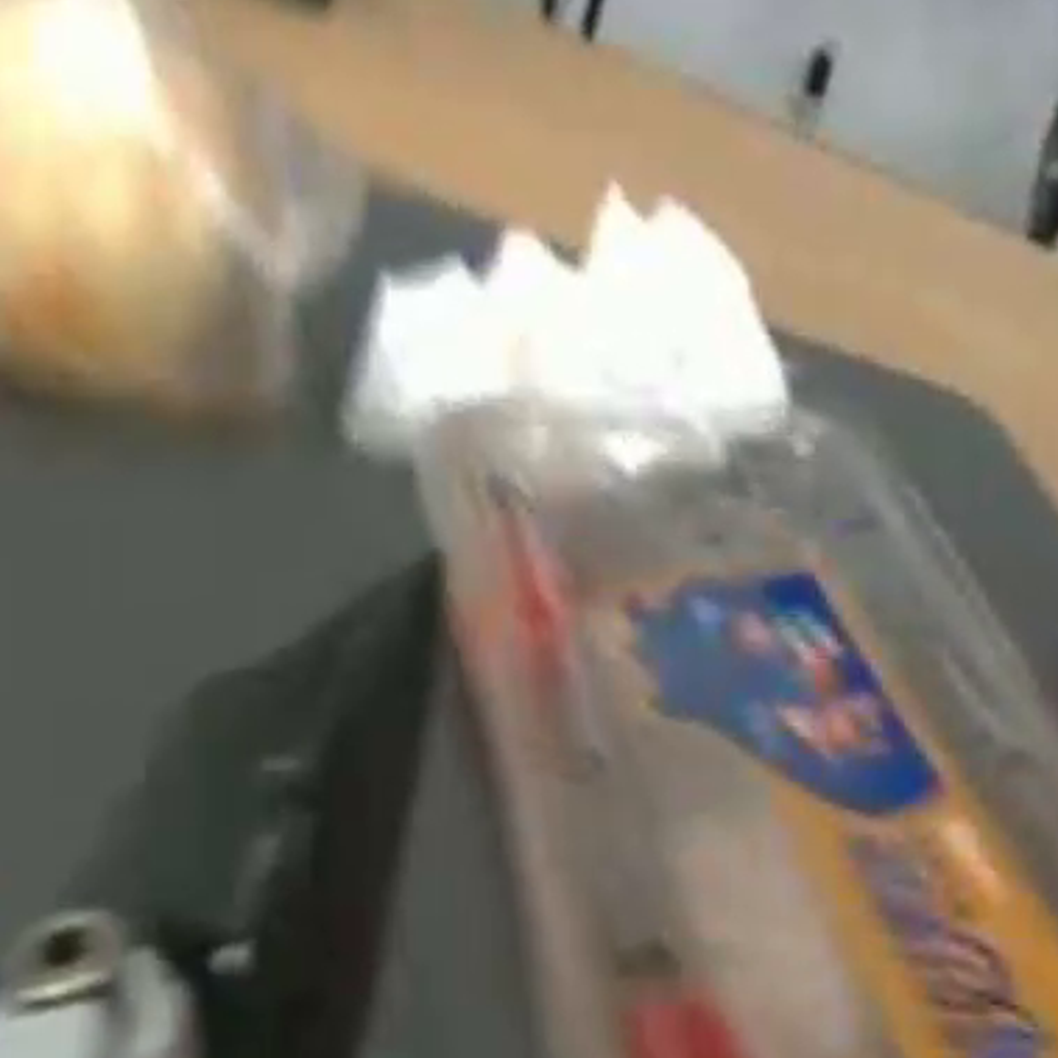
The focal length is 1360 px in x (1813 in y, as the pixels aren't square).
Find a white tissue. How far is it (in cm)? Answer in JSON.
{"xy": [640, 330], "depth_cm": 30.8}
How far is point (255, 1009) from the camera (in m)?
0.081
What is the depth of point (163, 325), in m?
0.271
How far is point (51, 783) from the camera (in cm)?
21.1
